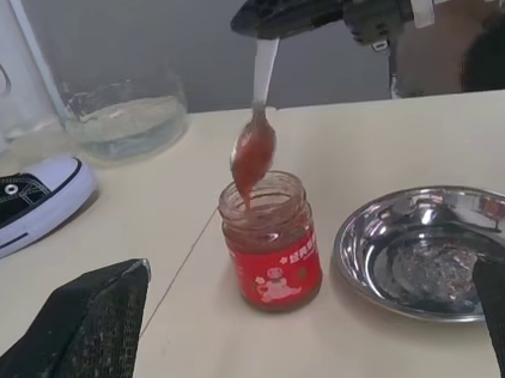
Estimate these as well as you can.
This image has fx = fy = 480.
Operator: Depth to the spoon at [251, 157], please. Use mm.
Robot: 277 mm
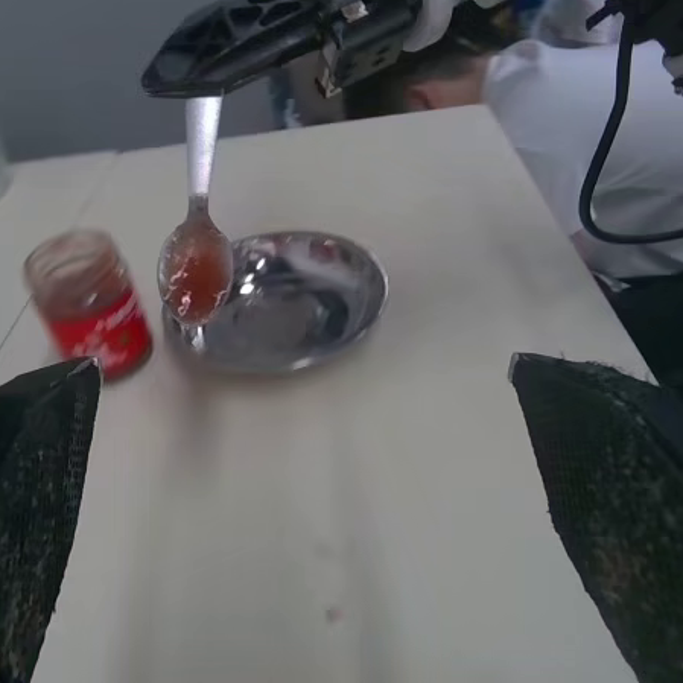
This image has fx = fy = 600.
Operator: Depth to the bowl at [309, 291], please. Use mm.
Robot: 391 mm
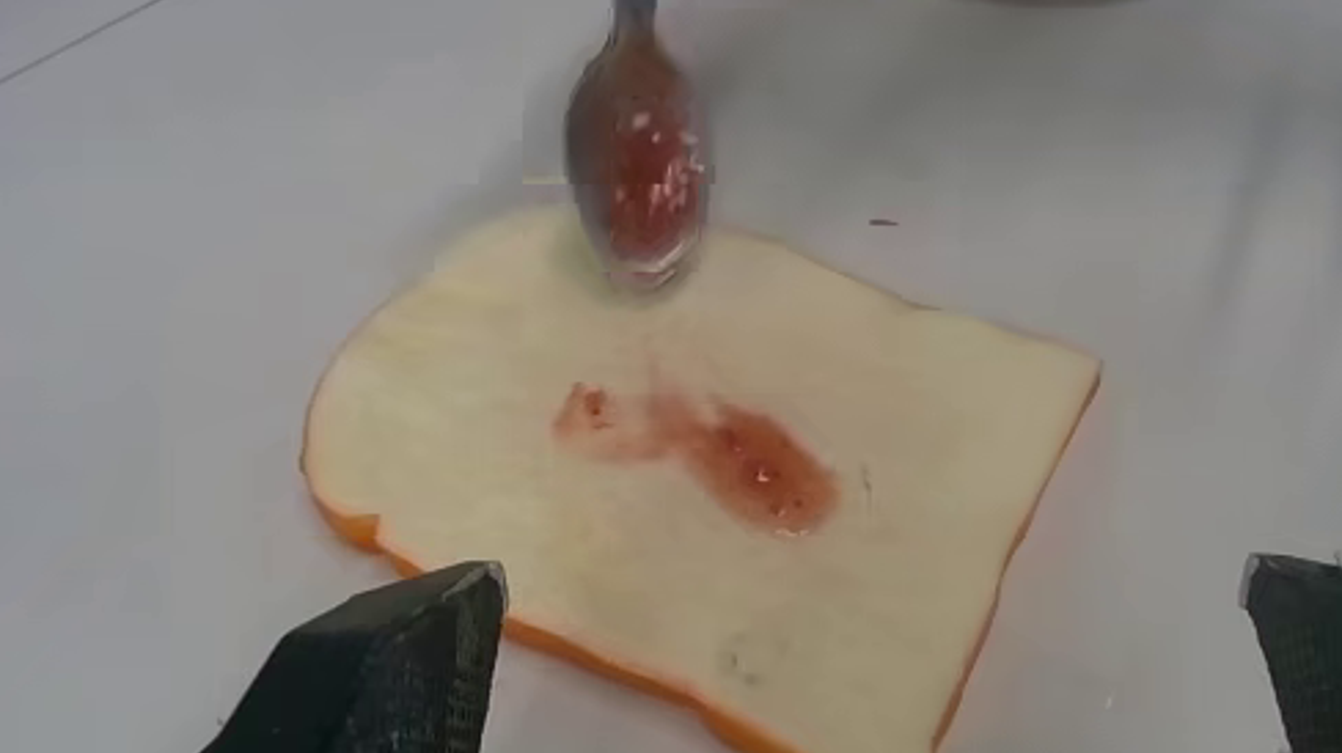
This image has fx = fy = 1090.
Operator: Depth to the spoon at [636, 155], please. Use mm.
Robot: 207 mm
